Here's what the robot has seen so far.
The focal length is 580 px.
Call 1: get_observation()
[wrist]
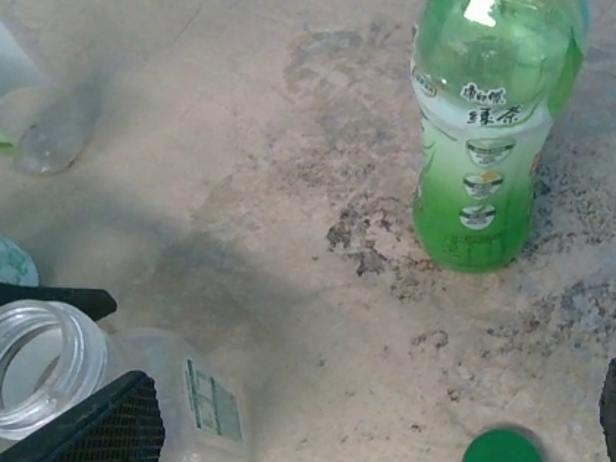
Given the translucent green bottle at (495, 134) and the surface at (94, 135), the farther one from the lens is the surface at (94, 135).
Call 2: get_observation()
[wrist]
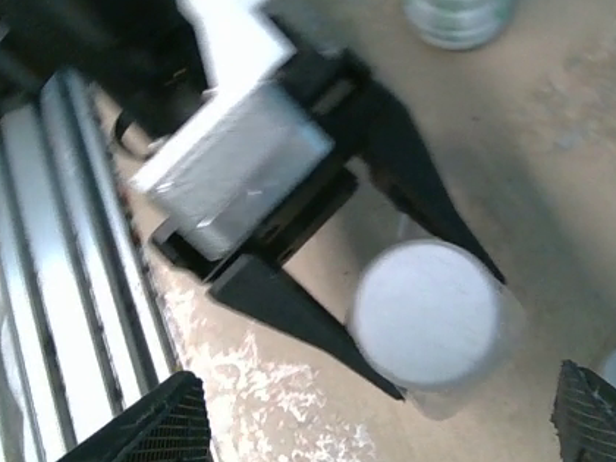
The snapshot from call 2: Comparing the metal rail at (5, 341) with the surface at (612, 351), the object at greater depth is the metal rail at (5, 341).
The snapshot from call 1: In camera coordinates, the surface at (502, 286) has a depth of 327 millimetres.
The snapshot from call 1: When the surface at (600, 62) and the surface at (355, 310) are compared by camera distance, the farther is the surface at (600, 62).
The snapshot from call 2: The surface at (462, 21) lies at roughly 330 millimetres from the camera.
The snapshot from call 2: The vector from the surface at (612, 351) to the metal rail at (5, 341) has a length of 343 millimetres.
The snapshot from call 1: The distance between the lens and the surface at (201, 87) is 440 millimetres.
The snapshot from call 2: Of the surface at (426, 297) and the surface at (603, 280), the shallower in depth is the surface at (426, 297).
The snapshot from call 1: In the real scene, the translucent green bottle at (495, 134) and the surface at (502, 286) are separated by 143 millimetres, point to point.
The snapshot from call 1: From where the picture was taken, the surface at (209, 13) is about 480 millimetres away.
